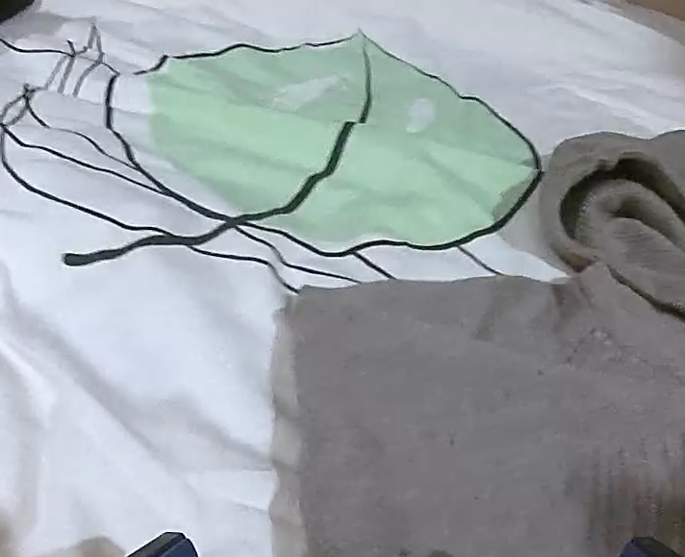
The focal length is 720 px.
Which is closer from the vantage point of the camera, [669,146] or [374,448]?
[374,448]

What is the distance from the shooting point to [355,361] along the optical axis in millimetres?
228

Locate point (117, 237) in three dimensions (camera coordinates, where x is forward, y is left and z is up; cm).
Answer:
(26.1, 8.5, 1.7)

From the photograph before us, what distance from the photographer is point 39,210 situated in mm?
263

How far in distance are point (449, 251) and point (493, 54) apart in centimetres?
26.2

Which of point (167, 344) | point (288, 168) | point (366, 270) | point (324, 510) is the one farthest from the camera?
point (288, 168)

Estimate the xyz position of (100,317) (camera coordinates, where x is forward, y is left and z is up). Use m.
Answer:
(0.232, 0.082, -0.011)

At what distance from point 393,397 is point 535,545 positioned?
6.3 centimetres

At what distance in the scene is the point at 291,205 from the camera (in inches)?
12.28

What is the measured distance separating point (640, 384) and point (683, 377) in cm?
2.6

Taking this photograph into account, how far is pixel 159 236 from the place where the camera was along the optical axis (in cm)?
26.8

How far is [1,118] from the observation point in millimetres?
304

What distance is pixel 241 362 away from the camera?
9.06 inches

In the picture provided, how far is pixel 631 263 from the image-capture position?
0.980 ft

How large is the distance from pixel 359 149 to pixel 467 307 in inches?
4.92

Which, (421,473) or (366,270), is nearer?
(421,473)

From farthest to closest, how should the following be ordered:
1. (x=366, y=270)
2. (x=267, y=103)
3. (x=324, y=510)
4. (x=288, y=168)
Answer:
(x=267, y=103) > (x=288, y=168) > (x=366, y=270) > (x=324, y=510)

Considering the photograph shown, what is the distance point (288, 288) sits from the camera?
0.26 meters

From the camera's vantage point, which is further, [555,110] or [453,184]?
[555,110]

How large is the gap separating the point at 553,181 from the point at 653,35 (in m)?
0.35

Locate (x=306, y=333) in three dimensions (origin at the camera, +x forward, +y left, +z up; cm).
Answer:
(23.2, 1.2, -1.8)

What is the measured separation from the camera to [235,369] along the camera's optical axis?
8.94 inches

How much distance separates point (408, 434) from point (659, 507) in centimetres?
8.5
